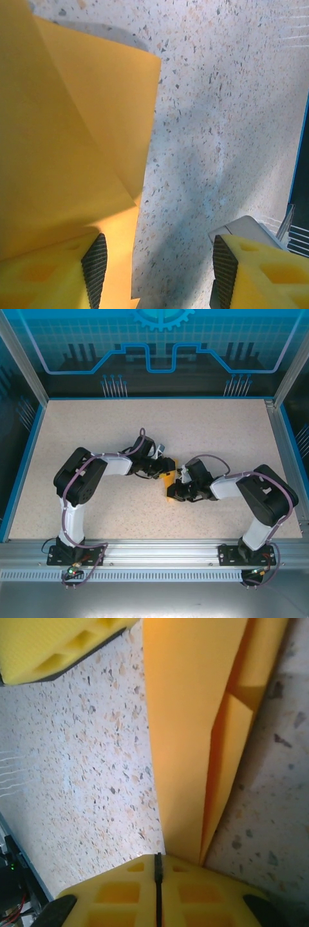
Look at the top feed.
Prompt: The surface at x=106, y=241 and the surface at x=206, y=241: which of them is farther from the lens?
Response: surface at x=206, y=241

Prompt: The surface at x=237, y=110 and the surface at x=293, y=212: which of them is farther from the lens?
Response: surface at x=293, y=212

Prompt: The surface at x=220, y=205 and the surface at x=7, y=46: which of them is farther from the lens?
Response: surface at x=220, y=205

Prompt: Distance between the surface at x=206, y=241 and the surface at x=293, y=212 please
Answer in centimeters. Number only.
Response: 52.6

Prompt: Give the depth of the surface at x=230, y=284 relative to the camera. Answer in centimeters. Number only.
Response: 7.4

